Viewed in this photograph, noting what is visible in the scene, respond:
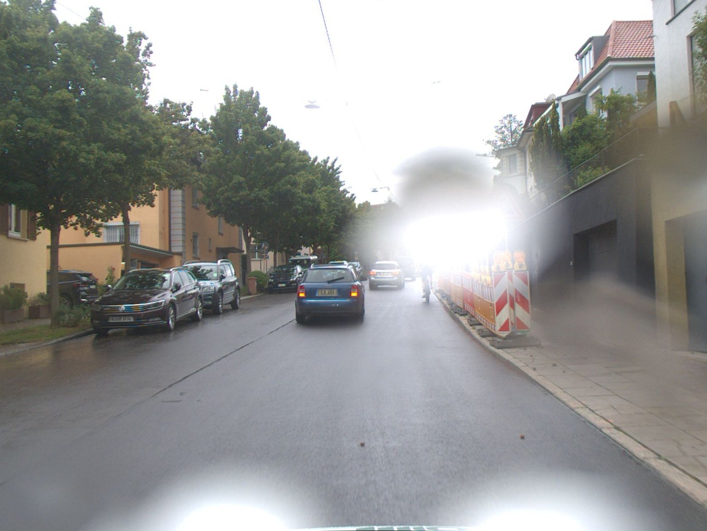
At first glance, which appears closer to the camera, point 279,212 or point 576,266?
point 576,266

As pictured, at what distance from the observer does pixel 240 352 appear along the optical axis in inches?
486

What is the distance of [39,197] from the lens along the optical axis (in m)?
17.9

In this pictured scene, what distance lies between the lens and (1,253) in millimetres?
23588

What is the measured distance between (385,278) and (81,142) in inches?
892

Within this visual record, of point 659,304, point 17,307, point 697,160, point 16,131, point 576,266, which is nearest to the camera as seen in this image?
point 697,160

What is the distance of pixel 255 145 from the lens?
3815 centimetres

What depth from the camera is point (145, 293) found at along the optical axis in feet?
55.3

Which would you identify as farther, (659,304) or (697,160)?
(659,304)

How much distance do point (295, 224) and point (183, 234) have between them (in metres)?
10.6

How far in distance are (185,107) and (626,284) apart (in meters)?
16.6

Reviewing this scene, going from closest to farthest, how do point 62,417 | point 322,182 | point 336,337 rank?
point 62,417 → point 336,337 → point 322,182

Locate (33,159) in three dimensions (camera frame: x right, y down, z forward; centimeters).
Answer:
(-789, -250, 1787)

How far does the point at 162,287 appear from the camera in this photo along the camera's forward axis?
17.7 m

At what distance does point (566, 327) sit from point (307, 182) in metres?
32.2

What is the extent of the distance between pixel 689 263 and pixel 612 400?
216 inches

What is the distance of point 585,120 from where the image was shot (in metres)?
33.0

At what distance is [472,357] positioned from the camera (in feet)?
37.5

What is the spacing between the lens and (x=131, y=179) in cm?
2130

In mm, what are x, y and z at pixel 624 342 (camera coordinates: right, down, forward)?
(4750, 1289, 12371)

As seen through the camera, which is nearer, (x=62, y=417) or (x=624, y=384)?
(x=62, y=417)

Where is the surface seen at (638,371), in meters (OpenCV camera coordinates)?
(3.76, 1.33, 9.31)

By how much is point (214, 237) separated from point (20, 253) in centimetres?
2058
